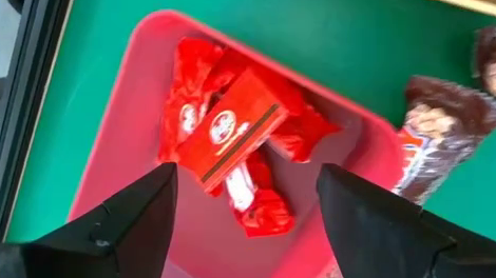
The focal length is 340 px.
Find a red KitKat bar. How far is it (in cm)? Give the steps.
Position in the image: (249, 112)
Opposite edges: (210, 111), (250, 152)
Span in pixels = √((250 − 210)² + (152 − 111)²) = 57 px
True span ≈ 3.1 cm
Distance = focal length × true span / span in pixels = 340 × 3.1 / 57 = 18.5 cm
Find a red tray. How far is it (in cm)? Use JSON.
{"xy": [230, 270], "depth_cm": 24.3}
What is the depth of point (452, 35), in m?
0.167
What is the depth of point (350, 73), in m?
0.188
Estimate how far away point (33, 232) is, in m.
0.315
